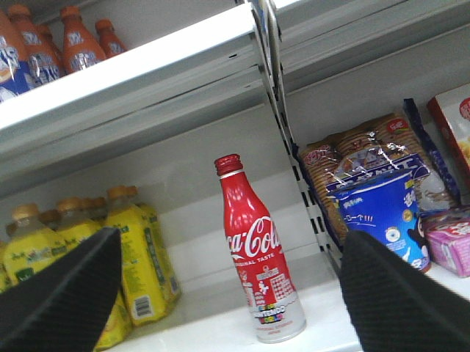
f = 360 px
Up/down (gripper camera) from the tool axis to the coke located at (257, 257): down
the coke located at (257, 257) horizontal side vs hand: right
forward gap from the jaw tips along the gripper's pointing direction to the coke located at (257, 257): 8.0 in
